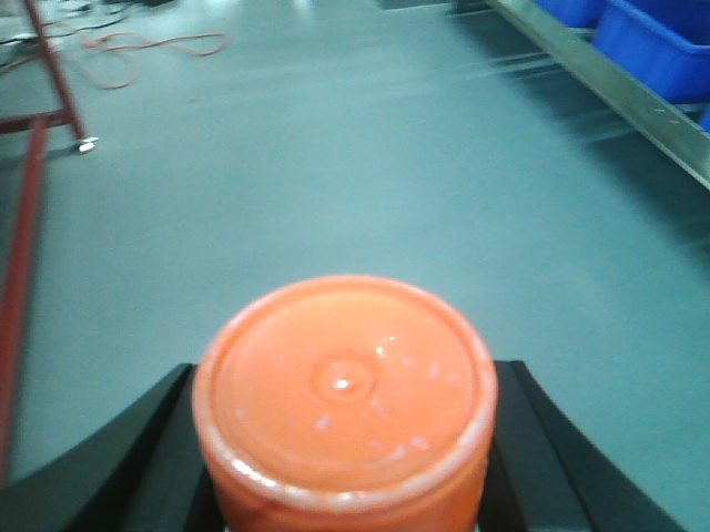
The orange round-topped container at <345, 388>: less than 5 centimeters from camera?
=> no
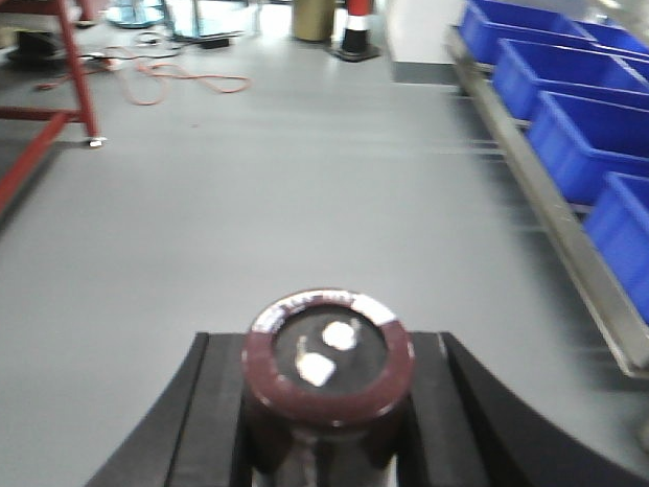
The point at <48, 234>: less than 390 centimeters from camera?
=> yes
